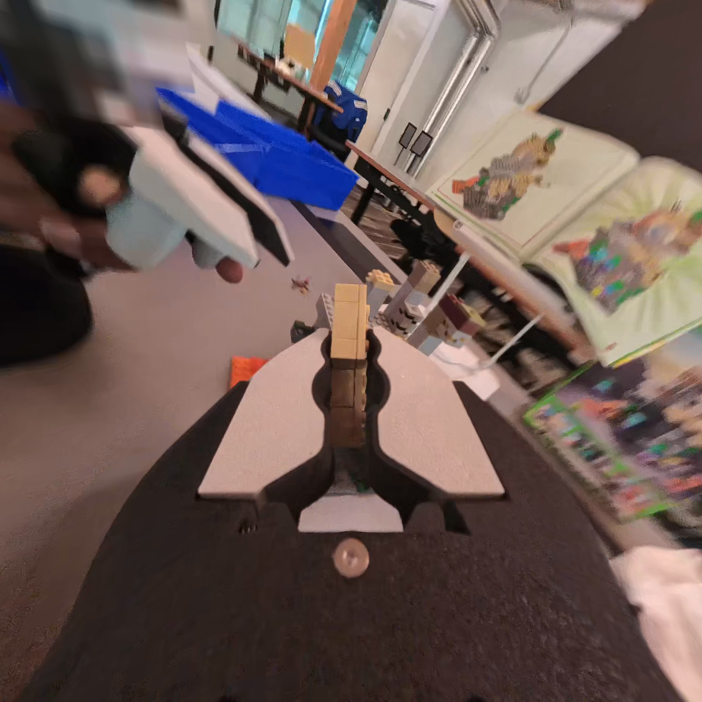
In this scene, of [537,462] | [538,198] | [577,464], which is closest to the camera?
[537,462]

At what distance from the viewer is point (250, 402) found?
0.09 meters

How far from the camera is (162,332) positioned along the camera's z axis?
10.33 inches

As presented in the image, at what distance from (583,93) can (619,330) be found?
34.1 centimetres

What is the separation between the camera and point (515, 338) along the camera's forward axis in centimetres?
44.1

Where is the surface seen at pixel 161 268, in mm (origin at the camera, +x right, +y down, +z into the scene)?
(-206, -90, 320)

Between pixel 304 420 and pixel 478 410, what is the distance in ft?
0.16

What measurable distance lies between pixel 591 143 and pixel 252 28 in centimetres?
662.6

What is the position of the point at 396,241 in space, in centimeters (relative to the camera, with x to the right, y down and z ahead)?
(37.4, -90.9, 243.7)

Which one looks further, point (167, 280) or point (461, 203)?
point (461, 203)

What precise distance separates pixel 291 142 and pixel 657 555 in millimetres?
1060

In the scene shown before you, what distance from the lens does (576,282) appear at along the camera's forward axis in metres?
0.33

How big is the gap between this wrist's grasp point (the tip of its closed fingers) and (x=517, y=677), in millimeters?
119

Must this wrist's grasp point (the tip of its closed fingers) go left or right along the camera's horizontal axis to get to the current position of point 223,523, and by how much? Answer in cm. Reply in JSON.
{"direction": "left", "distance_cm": 2.5}

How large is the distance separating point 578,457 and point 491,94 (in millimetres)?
5530

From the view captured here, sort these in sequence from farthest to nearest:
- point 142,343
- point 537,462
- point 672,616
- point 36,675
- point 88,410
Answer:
point 672,616, point 142,343, point 88,410, point 537,462, point 36,675

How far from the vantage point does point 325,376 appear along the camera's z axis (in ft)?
0.34

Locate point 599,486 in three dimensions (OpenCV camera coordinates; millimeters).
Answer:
(361, 197, 428)

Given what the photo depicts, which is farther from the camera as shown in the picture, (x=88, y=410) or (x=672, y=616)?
(x=672, y=616)

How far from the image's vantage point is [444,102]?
4.56 metres

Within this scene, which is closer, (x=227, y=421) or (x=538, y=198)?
(x=227, y=421)

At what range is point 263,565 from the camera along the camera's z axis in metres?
0.05

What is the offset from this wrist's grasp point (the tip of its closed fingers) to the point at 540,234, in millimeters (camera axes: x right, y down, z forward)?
(248, -143, 242)

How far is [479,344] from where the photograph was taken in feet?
8.78

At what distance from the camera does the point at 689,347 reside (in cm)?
36.2

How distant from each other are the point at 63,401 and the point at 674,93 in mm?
695

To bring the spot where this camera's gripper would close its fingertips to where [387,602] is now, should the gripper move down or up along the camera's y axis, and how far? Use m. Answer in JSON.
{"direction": "down", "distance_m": 0.047}
